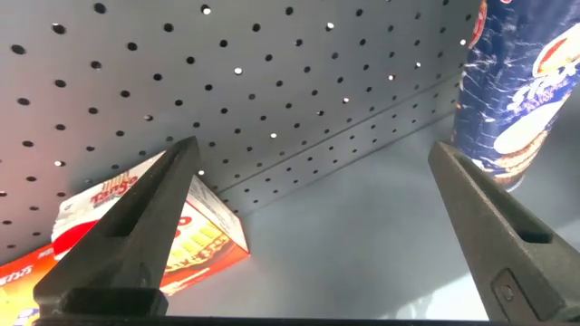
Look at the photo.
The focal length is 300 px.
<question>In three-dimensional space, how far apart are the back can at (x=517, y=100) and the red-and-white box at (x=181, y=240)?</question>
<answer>approx 26.3cm</answer>
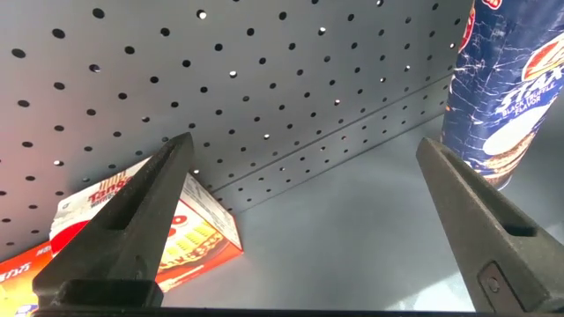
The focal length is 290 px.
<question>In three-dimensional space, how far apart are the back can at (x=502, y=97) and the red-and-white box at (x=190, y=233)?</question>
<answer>approx 25.0cm</answer>
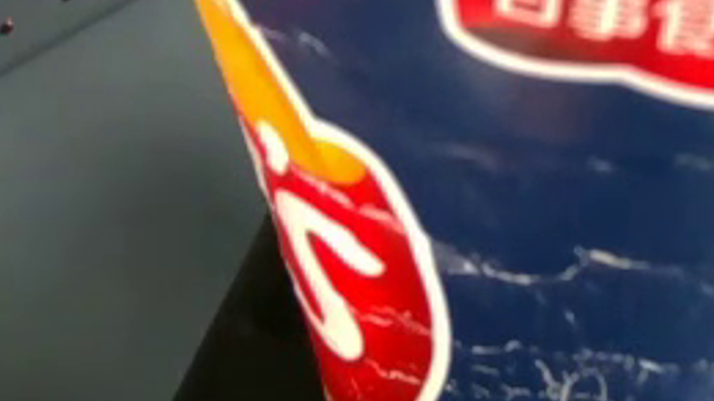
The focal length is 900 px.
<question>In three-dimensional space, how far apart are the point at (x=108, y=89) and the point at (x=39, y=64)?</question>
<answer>approx 2.7cm</answer>
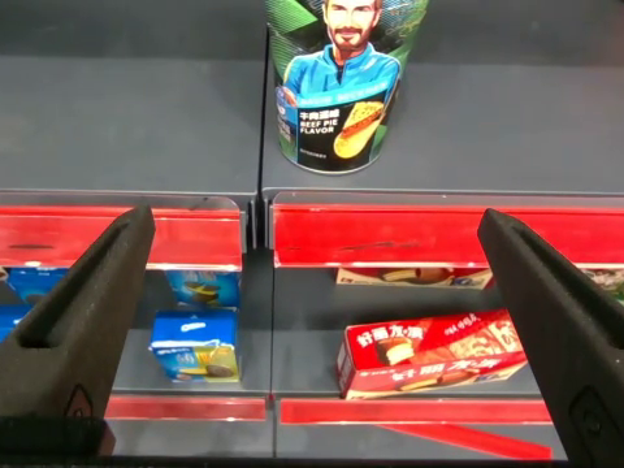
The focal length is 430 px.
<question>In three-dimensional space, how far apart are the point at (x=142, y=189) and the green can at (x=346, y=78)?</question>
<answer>approx 13.2cm</answer>
